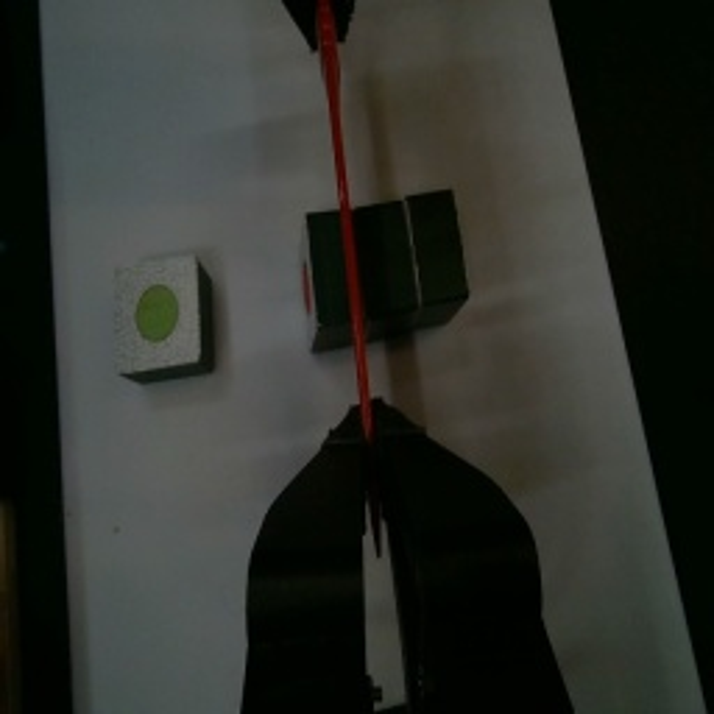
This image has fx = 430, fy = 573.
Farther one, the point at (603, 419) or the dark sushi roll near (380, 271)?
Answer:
The point at (603, 419)
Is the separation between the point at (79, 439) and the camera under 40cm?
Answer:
Yes
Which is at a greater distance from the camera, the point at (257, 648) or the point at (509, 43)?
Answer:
The point at (509, 43)
